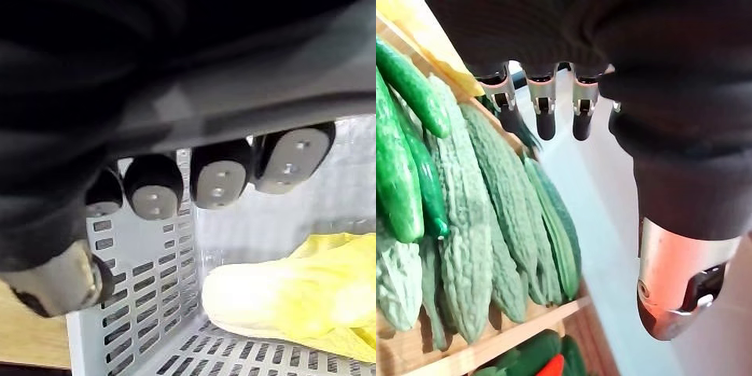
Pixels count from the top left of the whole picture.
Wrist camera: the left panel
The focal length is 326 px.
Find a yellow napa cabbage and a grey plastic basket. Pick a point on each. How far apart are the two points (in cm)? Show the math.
Yellow napa cabbage: at (316, 288), depth: about 28.1 cm
Grey plastic basket: at (141, 292), depth: about 29.4 cm
Difference across the image: about 15.0 cm
Depth difference = 29.4 - 28.1 = 1.3 cm
Distance = sqrt(difference across the image^2 + depth difference^2) = sqrt(15.0^2 + 1.3^2) = 15.1 cm
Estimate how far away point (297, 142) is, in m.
0.085
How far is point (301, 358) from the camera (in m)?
0.281
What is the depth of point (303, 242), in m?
0.330
